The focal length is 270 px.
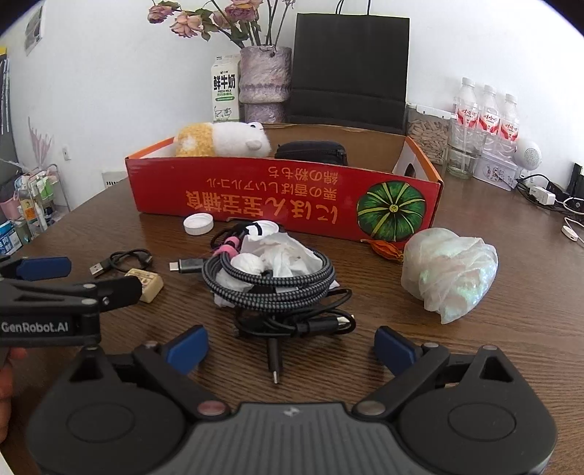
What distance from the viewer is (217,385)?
0.438ft

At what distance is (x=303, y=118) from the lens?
55.3 centimetres

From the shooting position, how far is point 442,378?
76 mm

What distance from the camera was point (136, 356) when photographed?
0.074 metres

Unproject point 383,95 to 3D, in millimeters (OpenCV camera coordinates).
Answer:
(189, -352, 466)

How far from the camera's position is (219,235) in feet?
0.798

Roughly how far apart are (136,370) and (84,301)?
4.5 centimetres

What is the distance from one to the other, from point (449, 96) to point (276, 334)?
692 mm

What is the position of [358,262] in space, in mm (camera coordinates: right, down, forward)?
(56, -2, 224)

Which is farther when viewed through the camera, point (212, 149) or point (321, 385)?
point (212, 149)

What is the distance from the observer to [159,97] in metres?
0.732

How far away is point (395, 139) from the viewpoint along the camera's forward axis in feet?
1.211

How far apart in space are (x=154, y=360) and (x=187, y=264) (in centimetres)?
12.4

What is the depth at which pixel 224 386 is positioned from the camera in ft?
0.439

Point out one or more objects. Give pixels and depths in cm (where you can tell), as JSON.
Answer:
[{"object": "crumpled plastic bag", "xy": [449, 270], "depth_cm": 14.3}, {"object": "red cardboard box", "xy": [277, 199], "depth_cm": 23.8}, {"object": "thin black cable", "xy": [296, 322]}, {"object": "braided cable coil", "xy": [270, 278]}]

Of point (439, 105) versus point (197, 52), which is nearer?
point (439, 105)

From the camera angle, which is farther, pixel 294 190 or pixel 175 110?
pixel 175 110

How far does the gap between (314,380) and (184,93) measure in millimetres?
912
